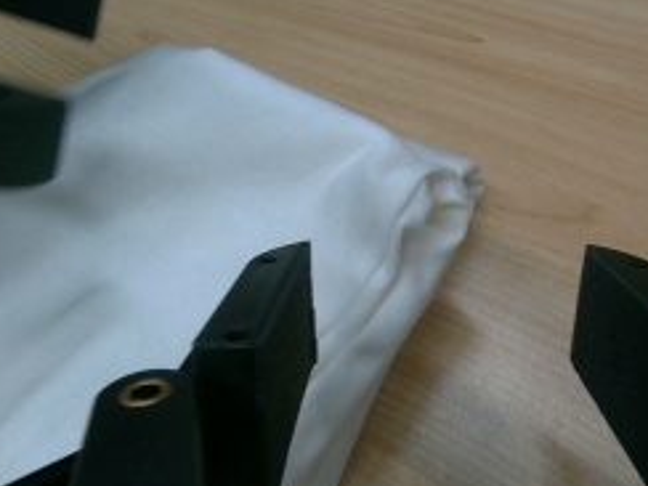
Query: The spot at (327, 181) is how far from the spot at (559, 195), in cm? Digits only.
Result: 7.0
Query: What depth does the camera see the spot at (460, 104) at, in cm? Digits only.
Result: 19.5
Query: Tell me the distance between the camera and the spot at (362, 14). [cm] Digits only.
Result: 24.5
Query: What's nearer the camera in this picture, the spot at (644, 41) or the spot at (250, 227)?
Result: spot at (250, 227)
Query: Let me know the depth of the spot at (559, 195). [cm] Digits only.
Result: 16.1
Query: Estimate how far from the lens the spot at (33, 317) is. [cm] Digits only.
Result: 14.8
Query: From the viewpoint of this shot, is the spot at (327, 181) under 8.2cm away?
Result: No
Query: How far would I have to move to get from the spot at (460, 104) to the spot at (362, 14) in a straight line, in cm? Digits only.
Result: 7.7
